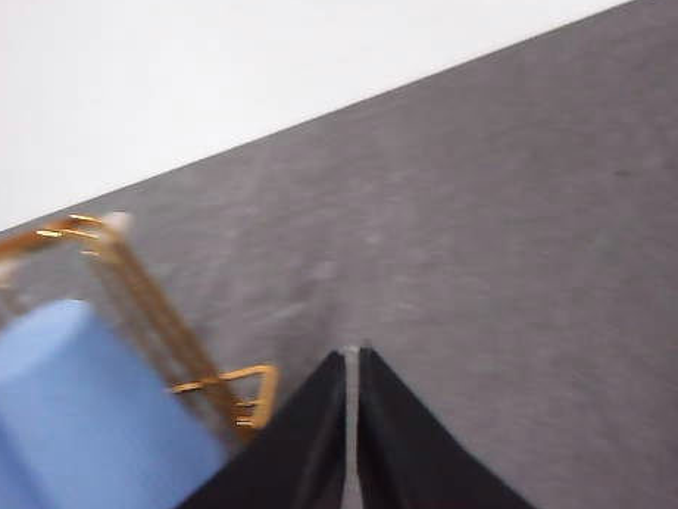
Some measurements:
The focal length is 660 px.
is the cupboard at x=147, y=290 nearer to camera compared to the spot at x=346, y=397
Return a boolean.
false
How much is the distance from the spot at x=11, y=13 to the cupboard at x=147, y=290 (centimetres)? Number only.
54.6
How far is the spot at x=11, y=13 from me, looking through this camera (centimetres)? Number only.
72.7
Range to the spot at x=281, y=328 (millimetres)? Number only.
484
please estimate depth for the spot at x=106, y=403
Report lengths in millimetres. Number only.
303
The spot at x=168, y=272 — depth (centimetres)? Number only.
62.0
